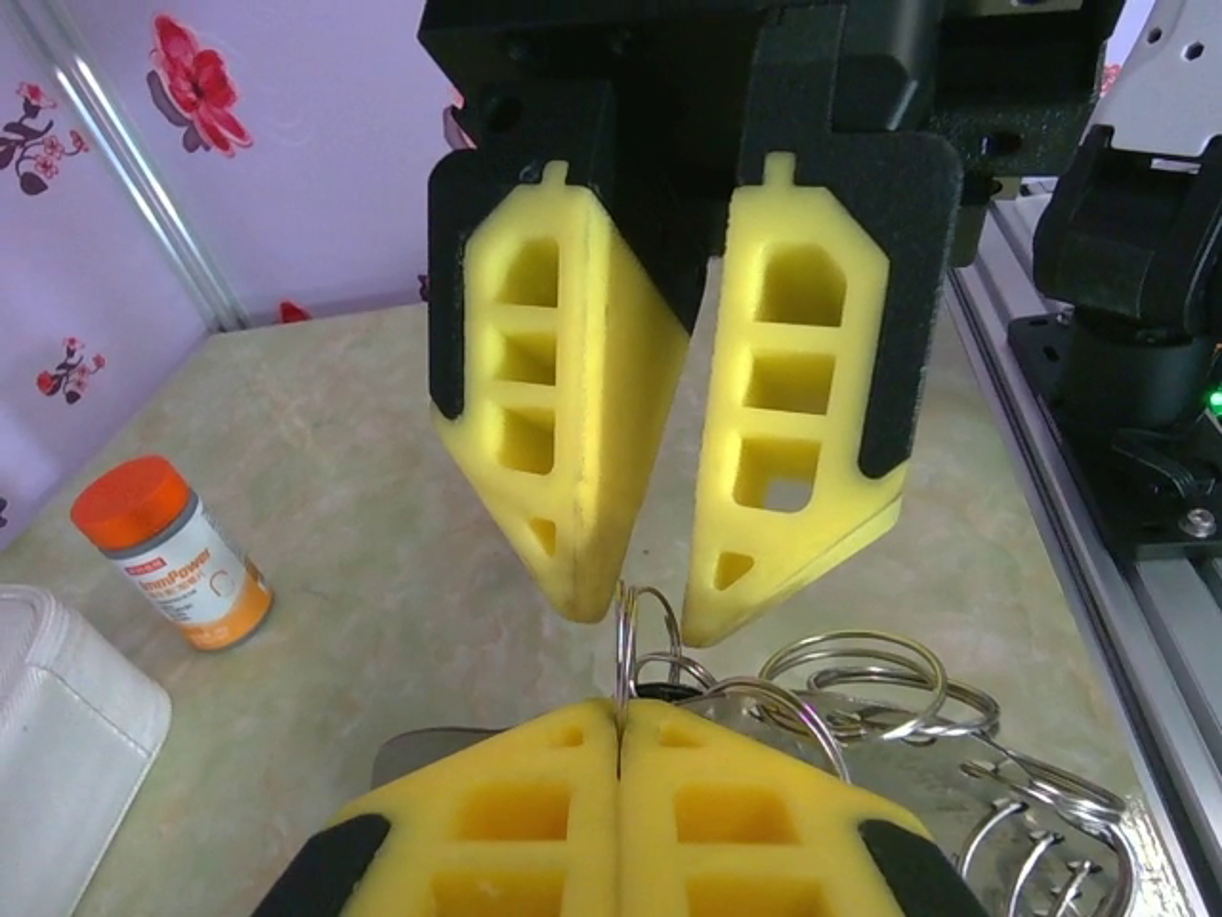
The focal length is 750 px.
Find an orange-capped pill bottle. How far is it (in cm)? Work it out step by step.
Location: (142, 514)
Opposite edges: (104, 474), (252, 631)
Size in pixels = √((252 - 104)² + (631 - 474)²) = 216 px
Actual size ≈ 11.5 cm
Depth = focal length · actual size / size in pixels = 750 · 11.5 / 216 = 39.9 cm
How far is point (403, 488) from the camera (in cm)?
51.1
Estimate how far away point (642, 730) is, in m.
0.081
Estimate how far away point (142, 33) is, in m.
0.655
